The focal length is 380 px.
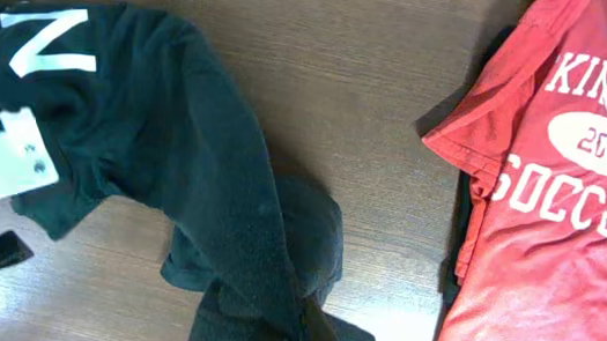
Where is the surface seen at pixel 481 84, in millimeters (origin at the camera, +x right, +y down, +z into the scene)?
(189, -91, 405)

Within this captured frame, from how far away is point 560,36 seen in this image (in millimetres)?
386

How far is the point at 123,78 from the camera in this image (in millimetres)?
380

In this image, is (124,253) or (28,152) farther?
(124,253)

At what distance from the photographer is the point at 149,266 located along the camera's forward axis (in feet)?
1.365

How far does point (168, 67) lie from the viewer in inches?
14.68

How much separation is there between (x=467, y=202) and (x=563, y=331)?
16.8 centimetres

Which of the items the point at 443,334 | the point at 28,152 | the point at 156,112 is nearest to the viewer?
the point at 28,152

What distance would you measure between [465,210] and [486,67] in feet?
0.509

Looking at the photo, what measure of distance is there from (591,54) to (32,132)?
0.516 metres

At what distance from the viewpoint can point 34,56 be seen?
359 mm

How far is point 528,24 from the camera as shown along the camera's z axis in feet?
1.276

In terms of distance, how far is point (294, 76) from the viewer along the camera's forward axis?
42.4 centimetres

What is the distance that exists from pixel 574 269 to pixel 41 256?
58.5 centimetres

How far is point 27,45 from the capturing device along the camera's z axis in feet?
1.171

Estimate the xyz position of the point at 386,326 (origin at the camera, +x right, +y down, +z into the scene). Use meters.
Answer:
(0.093, 0.175, 0.419)
